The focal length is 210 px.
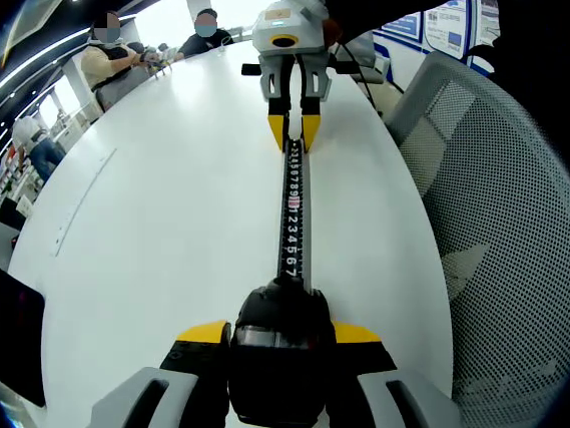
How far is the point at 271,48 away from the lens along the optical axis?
0.184 m

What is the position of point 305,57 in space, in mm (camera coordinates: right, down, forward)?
(24, -190, 204)

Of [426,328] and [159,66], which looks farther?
[159,66]

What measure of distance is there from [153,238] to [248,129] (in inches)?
8.61

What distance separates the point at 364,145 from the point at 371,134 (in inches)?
1.37

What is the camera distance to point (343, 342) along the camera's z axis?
83 mm

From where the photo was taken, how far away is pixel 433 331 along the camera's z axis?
0.130m

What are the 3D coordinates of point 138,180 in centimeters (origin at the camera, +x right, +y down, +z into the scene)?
(-24.1, -5.8, 28.7)

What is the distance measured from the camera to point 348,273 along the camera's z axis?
0.173 meters

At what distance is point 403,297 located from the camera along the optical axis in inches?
6.04

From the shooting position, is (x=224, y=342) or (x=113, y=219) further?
(x=113, y=219)

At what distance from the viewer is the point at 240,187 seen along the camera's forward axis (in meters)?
0.245

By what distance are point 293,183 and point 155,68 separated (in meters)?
1.485

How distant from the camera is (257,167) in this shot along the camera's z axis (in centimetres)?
26.2

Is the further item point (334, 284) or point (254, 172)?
point (254, 172)

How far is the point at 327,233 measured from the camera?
0.651 feet

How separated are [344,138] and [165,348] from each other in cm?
33.3

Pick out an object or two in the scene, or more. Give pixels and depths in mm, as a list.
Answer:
- black tape measure [280, 359]: 75 mm
